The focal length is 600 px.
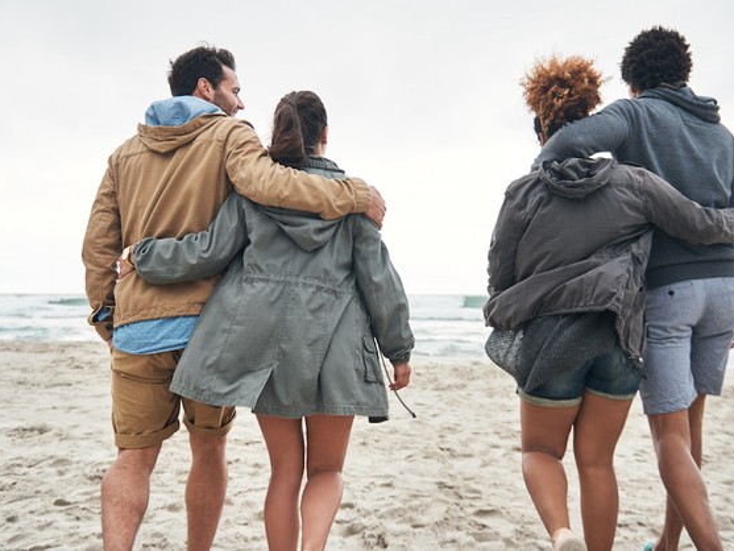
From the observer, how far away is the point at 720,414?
5.43 meters

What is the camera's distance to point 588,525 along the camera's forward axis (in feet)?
6.85

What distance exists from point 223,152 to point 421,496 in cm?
235

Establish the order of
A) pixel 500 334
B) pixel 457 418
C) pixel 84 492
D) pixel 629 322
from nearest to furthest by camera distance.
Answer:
1. pixel 629 322
2. pixel 500 334
3. pixel 84 492
4. pixel 457 418

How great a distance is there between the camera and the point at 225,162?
1.94 meters

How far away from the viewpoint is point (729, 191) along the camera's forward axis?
2.12m

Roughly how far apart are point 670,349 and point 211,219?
1.59m

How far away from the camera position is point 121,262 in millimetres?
2032

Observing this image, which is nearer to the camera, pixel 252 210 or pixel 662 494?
pixel 252 210

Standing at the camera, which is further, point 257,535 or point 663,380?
point 257,535

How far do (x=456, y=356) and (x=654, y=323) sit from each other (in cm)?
915

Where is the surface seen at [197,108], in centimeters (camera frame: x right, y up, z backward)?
(-57, 56, -202)

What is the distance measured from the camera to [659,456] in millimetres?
2037

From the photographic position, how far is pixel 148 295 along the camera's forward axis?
75.3 inches

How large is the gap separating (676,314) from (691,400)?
0.30m

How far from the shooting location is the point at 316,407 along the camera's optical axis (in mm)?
1869

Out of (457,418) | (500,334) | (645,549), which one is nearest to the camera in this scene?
(500,334)

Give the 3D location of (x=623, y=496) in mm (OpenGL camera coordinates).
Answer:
(1501, -1289, -3470)

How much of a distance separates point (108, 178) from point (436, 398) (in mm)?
4801

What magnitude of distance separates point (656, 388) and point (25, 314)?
23.0 meters

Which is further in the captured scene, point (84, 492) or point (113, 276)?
point (84, 492)

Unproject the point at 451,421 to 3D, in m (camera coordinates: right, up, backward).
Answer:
(0.75, -1.29, -5.30)

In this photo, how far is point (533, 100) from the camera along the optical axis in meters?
2.18
